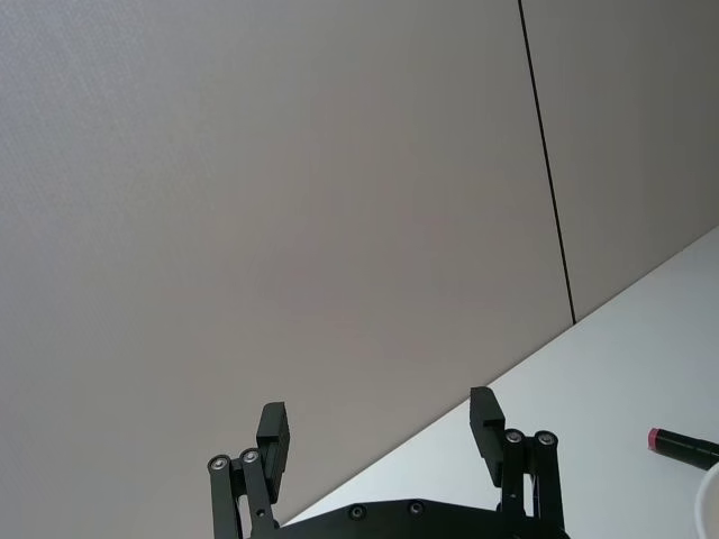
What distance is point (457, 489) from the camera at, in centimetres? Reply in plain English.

33.5 cm, roughly.

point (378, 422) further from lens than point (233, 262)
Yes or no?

yes

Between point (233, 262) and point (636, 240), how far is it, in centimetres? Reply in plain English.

47.4 cm

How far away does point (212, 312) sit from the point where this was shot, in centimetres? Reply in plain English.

Point (212, 312) sits about 31.1 cm away.

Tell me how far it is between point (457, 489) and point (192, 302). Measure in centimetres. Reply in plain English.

Approximately 24.0 cm.

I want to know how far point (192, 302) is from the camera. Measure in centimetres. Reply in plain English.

That's 30.4 cm.

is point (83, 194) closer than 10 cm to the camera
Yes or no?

no

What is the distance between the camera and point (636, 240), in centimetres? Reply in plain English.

Its depth is about 52.8 cm.

